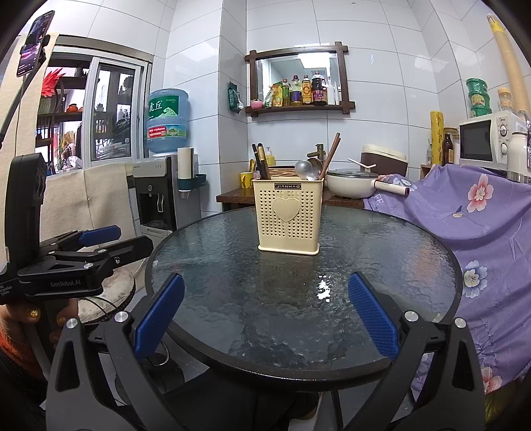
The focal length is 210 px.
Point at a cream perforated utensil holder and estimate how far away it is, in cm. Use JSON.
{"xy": [288, 204], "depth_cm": 40.8}
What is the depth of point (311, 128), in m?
1.32
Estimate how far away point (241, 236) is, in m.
0.55
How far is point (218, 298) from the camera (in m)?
0.29
